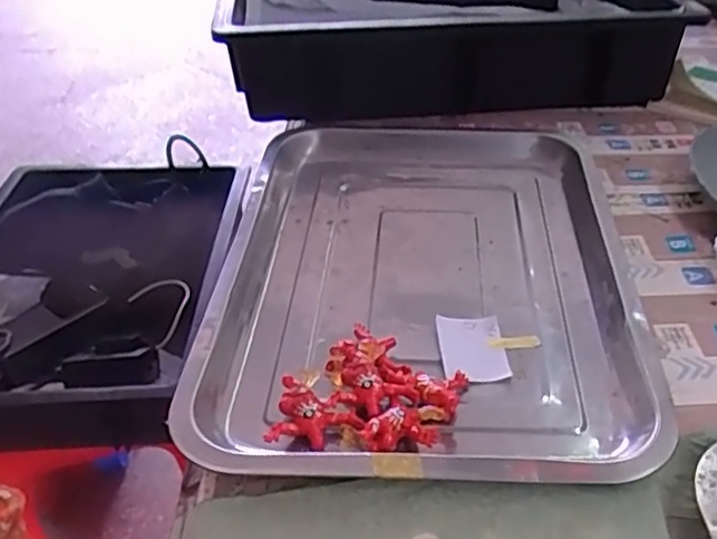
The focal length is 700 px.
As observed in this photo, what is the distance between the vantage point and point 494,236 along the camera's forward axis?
51.5 centimetres

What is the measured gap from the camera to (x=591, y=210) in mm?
524

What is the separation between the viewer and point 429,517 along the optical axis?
331 millimetres

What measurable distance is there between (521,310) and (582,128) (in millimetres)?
278

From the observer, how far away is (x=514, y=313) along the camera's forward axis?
0.45 metres

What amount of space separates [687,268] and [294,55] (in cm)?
38.6

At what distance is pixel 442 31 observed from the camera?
61.5cm

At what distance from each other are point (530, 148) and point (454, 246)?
136 millimetres

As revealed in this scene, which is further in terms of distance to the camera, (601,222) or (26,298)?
(26,298)

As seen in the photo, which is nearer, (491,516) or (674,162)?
(491,516)

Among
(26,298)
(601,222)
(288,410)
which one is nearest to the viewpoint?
(288,410)

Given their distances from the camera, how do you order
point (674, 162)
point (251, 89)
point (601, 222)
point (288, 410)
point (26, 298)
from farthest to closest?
point (26, 298)
point (251, 89)
point (674, 162)
point (601, 222)
point (288, 410)

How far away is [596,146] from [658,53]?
111mm

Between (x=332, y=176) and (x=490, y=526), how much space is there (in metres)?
0.34

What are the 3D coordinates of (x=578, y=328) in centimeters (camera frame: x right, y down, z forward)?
(13.9, 3.7, 42.8)

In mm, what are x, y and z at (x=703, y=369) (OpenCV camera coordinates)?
(207, 60, 398)

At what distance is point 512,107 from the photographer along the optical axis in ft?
2.26

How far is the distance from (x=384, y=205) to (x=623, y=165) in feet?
0.70

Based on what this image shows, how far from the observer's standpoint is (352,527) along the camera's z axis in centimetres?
33.0

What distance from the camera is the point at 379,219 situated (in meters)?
0.54

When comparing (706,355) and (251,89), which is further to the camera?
(251,89)

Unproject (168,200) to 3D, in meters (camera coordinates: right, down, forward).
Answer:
(-0.242, -0.088, 0.935)

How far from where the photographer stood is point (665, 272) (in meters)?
0.47
